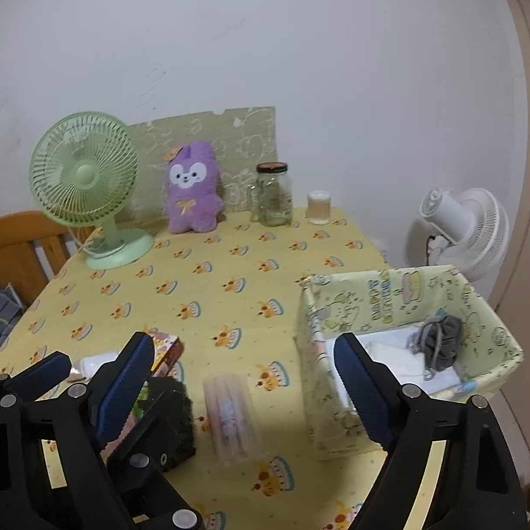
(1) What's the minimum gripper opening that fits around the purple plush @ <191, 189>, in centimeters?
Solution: 12.3
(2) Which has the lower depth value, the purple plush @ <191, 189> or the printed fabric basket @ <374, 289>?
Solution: printed fabric basket
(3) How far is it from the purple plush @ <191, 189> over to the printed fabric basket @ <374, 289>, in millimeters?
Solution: 459
